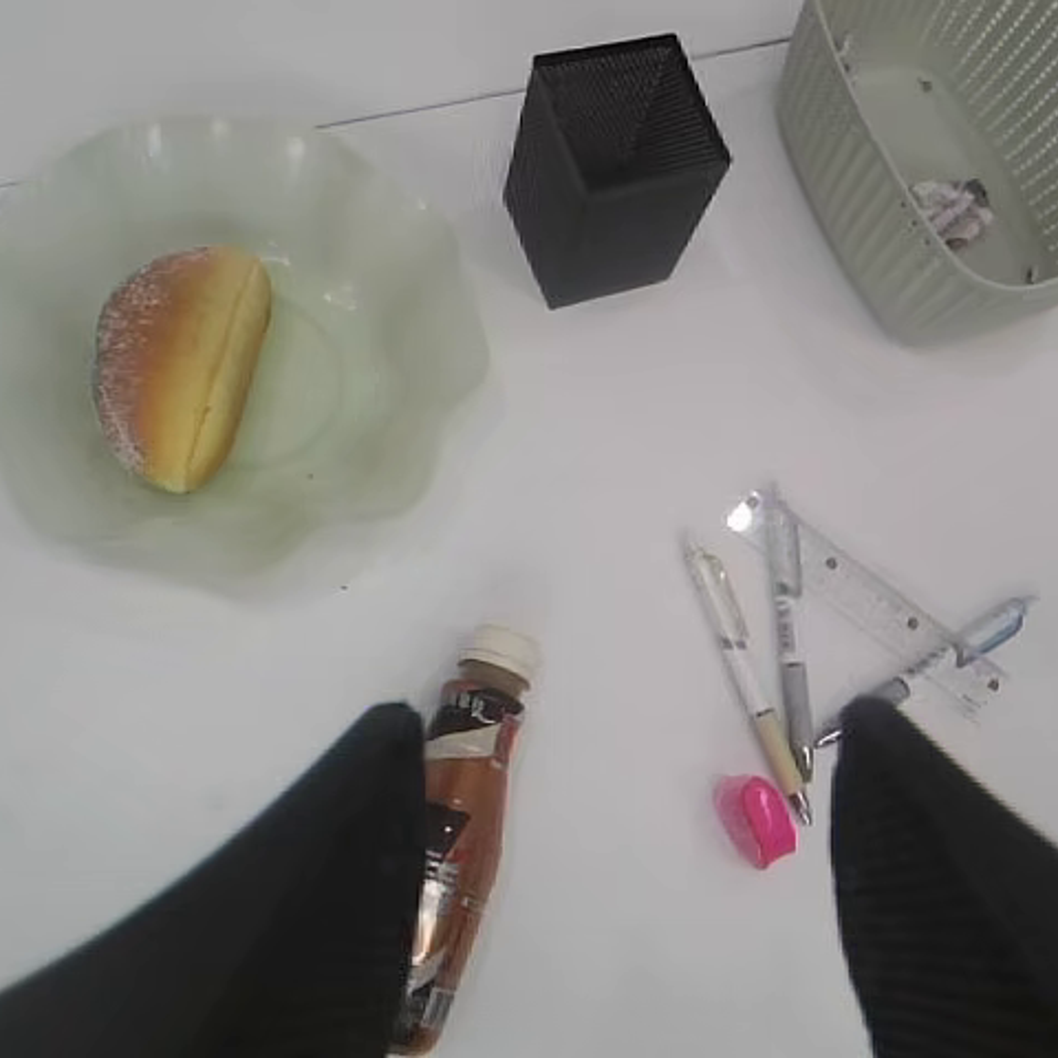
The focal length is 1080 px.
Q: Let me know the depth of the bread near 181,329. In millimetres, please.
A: About 454 millimetres
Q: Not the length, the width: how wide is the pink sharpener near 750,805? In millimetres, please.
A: About 30 millimetres
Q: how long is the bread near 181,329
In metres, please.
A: About 0.105 metres
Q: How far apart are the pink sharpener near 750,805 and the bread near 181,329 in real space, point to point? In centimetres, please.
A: About 31.5 centimetres
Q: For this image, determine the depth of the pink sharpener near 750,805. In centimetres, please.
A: About 47.2 centimetres
